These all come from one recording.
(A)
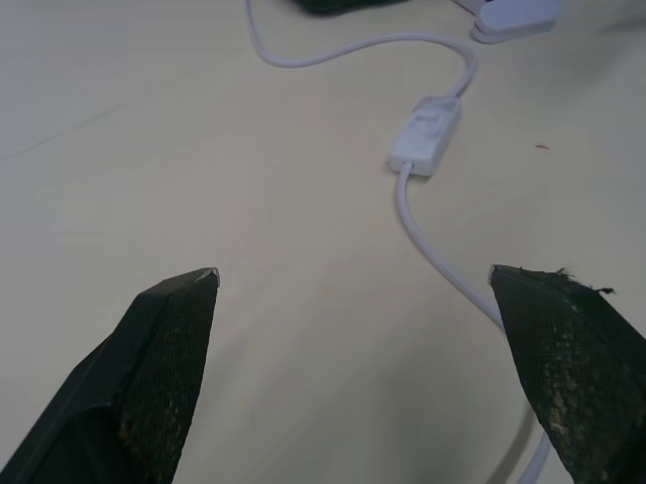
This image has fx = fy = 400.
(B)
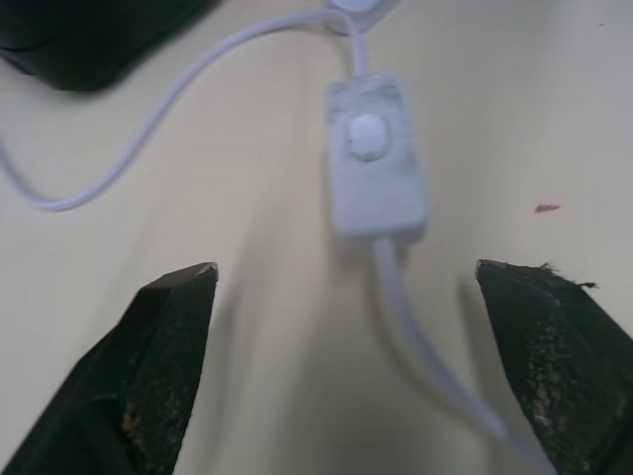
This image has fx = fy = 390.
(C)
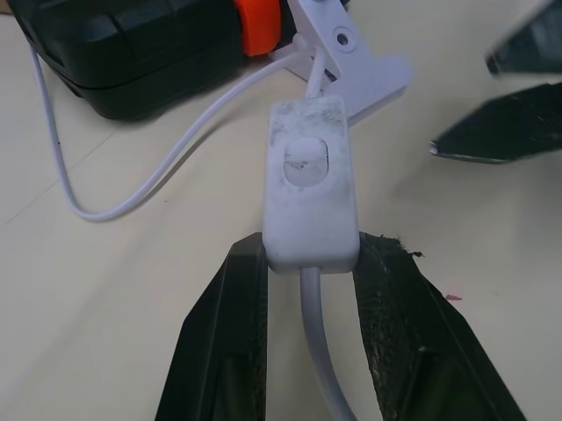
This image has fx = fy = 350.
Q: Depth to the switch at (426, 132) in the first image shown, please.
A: Around 21.2 cm.
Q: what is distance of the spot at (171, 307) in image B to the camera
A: Around 7.3 cm.
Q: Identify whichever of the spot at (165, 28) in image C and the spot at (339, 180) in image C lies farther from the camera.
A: The spot at (165, 28) in image C.
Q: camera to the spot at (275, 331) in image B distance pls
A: Around 12.8 cm.
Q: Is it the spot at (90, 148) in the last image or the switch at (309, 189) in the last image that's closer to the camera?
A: The switch at (309, 189) in the last image.
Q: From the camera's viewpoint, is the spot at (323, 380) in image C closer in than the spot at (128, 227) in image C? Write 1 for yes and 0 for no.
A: 1
